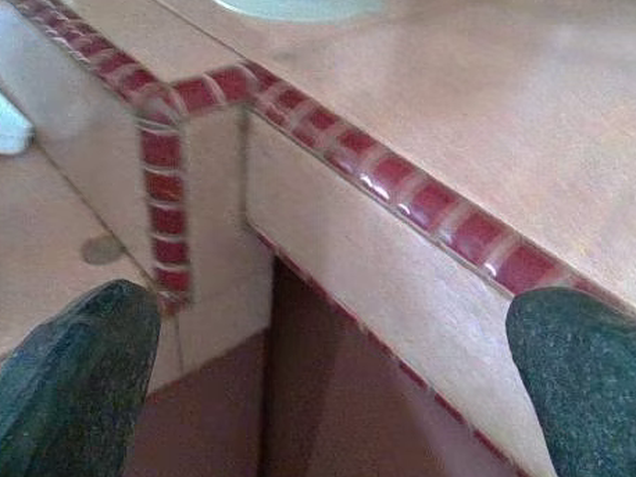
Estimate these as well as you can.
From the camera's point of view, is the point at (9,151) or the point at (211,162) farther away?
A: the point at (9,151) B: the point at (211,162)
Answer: A: the point at (9,151)
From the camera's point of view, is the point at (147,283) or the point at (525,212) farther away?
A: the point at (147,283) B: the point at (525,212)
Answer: A: the point at (147,283)
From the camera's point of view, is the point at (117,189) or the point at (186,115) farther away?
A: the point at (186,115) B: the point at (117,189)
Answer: B: the point at (117,189)
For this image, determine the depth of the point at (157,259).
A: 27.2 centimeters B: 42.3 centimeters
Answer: A: 27.2 centimeters
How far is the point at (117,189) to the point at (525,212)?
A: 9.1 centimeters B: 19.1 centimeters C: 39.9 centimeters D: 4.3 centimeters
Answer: B: 19.1 centimeters
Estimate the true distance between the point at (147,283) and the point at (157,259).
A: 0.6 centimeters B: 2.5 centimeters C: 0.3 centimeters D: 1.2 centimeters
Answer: B: 2.5 centimeters
